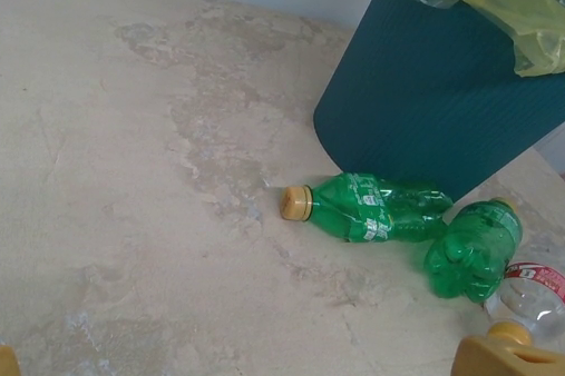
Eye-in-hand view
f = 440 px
Find the true width of the yellow cap at column 295, row 204.
[1] 2.7 cm
[2] 1.3 cm
1
Estimate depth: the green bottle at column 358, row 207.
[1] 38.0 cm
[2] 24.0 cm
1
Estimate the camera's range to the yellow cap at column 295, row 204.
[1] 37.3 cm
[2] 67.1 cm
1
